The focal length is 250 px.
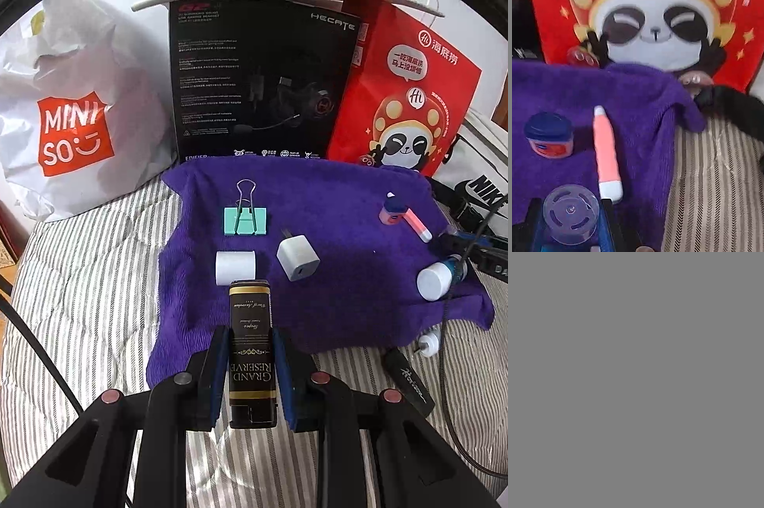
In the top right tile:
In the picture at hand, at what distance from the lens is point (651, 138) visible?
0.193 meters

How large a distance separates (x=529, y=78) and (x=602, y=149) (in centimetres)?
10.2

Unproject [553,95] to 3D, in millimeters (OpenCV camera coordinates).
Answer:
(-78, -29, 218)

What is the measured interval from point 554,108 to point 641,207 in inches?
4.83

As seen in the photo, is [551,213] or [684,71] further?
[684,71]

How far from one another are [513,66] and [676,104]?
0.157 meters

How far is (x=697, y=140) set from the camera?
226 mm

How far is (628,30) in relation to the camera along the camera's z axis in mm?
208

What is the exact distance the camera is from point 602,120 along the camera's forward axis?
205 millimetres

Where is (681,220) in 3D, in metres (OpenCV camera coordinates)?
(0.036, 0.069, 0.175)

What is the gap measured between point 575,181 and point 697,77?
0.156 m

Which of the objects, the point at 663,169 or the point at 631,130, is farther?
the point at 631,130

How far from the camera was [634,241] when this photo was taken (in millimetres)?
85

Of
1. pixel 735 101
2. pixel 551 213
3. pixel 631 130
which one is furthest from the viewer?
pixel 735 101

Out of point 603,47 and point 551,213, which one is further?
point 603,47

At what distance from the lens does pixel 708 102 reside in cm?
22.9

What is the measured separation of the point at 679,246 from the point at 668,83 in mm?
126

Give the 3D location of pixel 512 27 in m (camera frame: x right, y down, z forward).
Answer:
(-0.130, -0.113, 0.229)

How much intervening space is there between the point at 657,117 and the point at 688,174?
0.054 meters

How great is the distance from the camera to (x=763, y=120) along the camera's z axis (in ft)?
0.737

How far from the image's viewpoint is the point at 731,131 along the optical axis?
0.240 metres

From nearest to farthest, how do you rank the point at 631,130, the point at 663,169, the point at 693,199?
the point at 663,169, the point at 693,199, the point at 631,130

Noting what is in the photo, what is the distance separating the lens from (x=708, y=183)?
198 millimetres
